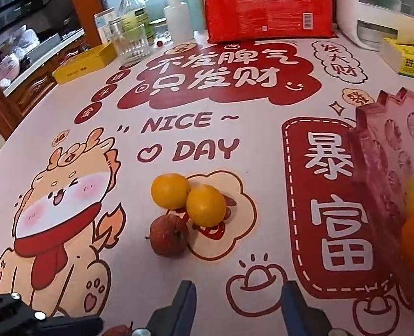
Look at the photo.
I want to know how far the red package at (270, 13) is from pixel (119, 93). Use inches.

Just about 13.8 inches.

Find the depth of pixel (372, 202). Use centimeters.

Depth: 11.5 centimeters.

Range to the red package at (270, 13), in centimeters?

The depth is 46.1 centimeters.

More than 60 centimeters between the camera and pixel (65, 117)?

Nope

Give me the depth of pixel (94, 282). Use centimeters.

Its depth is about 18.9 centimeters.

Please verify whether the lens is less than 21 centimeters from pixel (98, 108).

Nope

